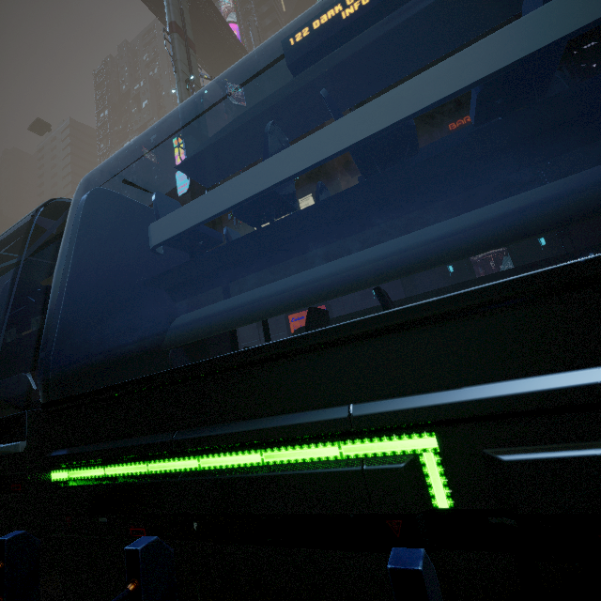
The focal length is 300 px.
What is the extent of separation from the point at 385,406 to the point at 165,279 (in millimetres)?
2782

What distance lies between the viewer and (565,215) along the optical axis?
1453 mm

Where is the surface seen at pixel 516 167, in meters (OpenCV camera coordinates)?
(1.64, -1.01, 2.28)

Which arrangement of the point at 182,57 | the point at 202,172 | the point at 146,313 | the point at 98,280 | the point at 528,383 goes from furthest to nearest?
1. the point at 182,57
2. the point at 202,172
3. the point at 146,313
4. the point at 98,280
5. the point at 528,383

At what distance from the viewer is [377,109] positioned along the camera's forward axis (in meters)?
1.98

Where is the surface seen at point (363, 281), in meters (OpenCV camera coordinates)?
(0.39, -0.12, 1.85)

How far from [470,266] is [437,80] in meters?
23.9

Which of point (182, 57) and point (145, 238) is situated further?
point (182, 57)

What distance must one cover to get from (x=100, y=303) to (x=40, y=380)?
59858 mm

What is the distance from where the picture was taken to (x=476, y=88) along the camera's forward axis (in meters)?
2.04

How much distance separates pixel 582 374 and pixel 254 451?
1.65 meters

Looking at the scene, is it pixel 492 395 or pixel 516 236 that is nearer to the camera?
pixel 492 395

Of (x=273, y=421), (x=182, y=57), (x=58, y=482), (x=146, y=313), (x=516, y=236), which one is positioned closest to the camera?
(x=516, y=236)

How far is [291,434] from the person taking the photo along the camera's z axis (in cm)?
169

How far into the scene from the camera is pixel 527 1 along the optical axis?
7.11 ft

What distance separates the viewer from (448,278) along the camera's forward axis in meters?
23.7

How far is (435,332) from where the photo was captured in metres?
1.47

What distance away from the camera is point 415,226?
9.61ft

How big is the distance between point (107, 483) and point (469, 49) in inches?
152

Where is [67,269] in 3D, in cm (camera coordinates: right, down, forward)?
(-254, -33, 327)

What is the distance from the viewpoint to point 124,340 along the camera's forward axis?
357 centimetres

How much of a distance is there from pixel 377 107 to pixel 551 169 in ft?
5.06
